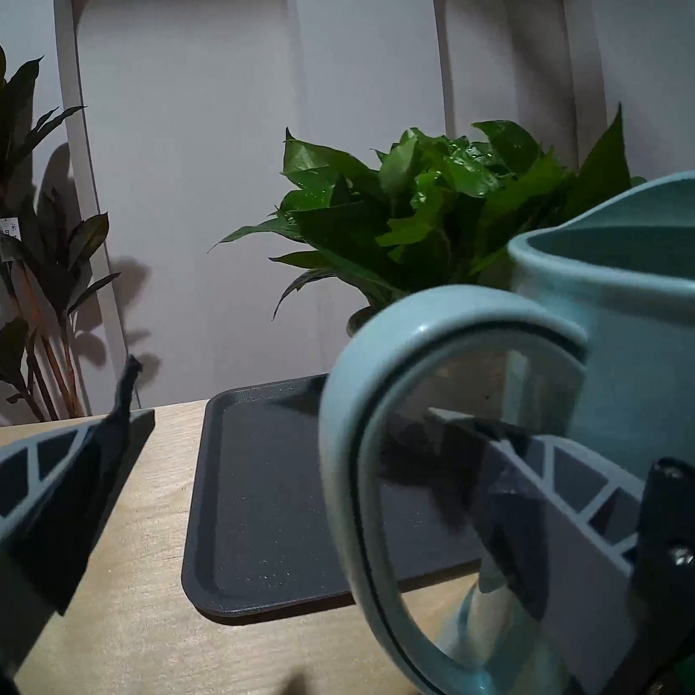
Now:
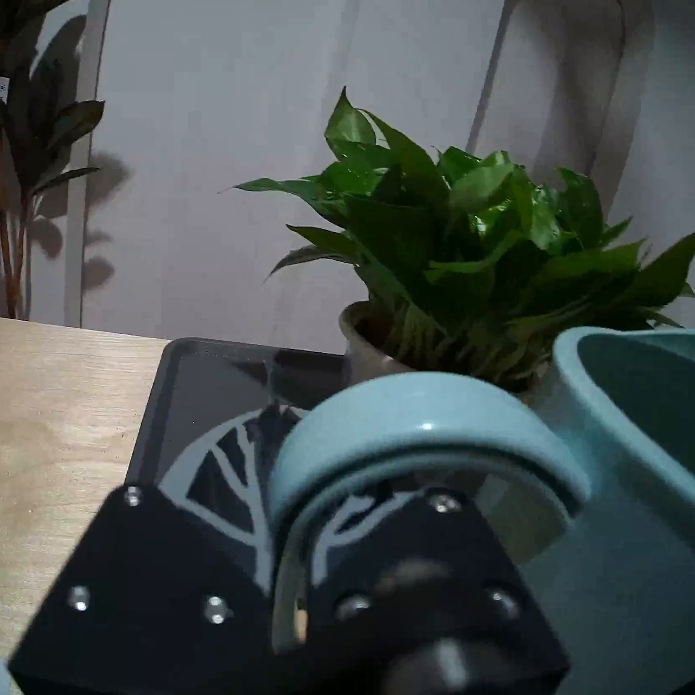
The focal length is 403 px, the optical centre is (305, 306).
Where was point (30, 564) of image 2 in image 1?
[116, 614]
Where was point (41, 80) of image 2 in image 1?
[46, 211]
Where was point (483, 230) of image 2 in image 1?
[424, 201]
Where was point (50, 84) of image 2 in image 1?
[54, 212]
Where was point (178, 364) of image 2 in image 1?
[222, 416]
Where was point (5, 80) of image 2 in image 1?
[14, 220]
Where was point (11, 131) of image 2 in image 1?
[32, 263]
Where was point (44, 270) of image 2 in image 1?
[96, 379]
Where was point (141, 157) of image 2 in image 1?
[155, 253]
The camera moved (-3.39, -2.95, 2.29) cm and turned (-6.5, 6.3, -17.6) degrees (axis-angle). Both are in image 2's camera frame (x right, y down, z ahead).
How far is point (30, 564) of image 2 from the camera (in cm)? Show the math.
Match in image 1: (116, 614)
Lens distortion: too large to triangulate
Depth: about 20.4 cm
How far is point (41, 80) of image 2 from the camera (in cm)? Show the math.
Match in image 1: (46, 211)
Lens distortion: too large to triangulate
Depth: about 108.7 cm
